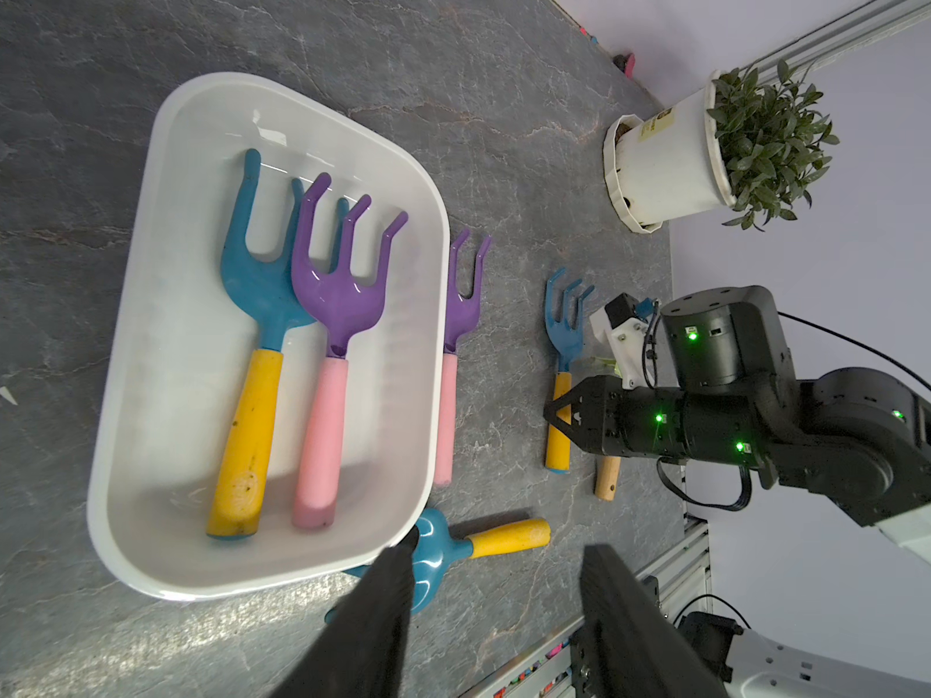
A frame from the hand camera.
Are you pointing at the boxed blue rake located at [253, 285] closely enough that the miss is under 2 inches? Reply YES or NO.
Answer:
NO
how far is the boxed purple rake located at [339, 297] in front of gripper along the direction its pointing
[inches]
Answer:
About 7.4 inches
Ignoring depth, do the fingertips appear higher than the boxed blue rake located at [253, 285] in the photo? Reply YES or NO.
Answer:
NO
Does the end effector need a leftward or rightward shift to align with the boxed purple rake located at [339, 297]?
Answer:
Left
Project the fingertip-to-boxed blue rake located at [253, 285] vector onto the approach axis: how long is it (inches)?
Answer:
About 6.6 inches
